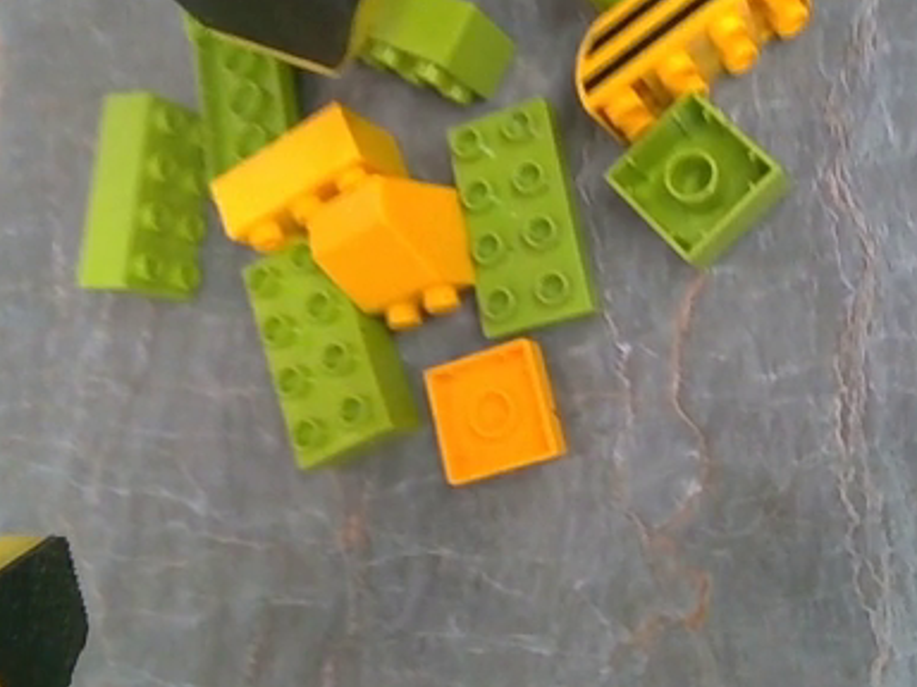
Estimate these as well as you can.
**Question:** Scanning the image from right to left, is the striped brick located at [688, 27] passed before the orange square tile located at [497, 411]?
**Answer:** yes

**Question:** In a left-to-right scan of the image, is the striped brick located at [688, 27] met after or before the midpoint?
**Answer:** after

